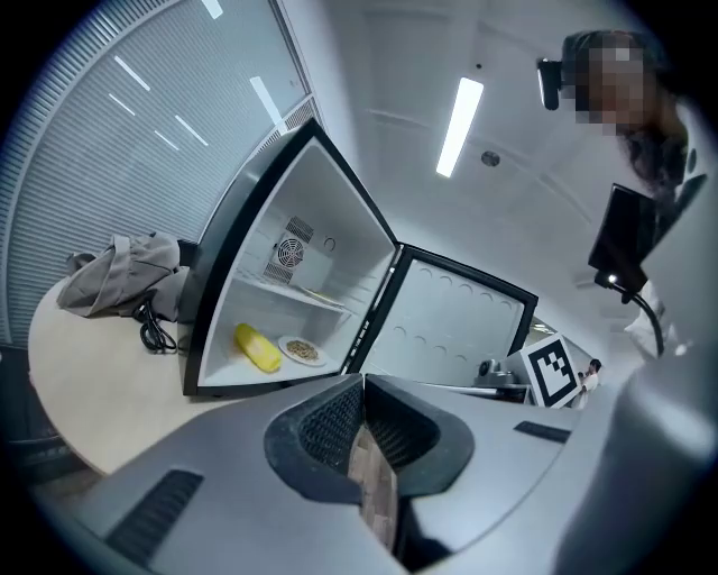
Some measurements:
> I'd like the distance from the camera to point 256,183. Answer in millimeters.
173 mm
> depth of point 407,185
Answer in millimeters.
2922 mm
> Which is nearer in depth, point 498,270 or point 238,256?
point 238,256
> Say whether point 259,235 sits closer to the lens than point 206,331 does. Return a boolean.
false
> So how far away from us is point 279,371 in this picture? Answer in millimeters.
331 mm
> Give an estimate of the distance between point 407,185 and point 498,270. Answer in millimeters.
2279 mm
